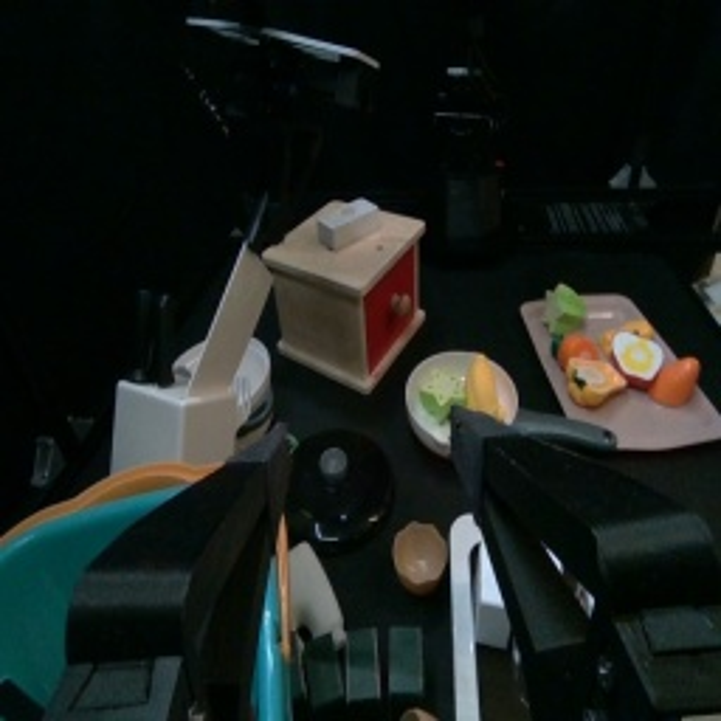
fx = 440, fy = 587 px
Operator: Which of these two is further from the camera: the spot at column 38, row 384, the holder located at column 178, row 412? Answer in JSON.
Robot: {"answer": "spot at column 38, row 384"}
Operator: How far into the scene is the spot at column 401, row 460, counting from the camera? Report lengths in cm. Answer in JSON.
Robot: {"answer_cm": 40.8}
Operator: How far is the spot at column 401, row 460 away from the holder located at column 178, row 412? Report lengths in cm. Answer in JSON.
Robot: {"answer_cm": 19.7}
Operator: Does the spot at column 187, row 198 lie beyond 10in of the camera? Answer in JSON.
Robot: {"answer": true}
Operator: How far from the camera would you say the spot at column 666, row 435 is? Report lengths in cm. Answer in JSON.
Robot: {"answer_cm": 39.1}
